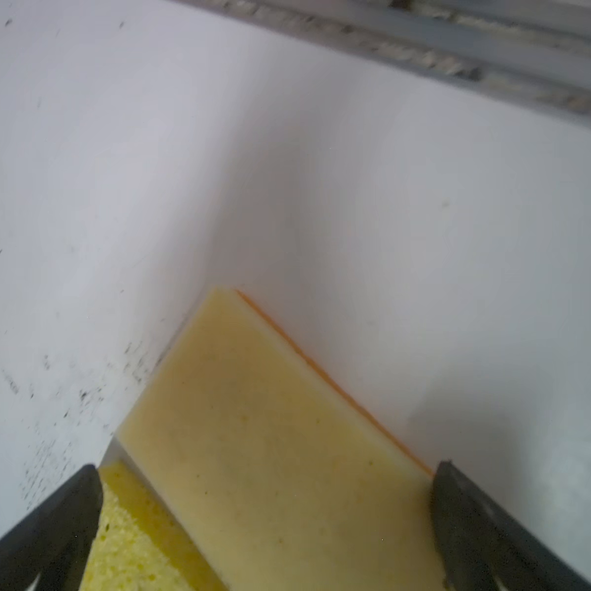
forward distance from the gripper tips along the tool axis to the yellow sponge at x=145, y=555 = 1 cm
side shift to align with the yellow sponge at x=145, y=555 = left by 5 cm
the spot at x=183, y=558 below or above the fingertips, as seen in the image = below
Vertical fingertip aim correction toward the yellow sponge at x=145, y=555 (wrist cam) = down
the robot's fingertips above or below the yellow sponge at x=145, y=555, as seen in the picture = above
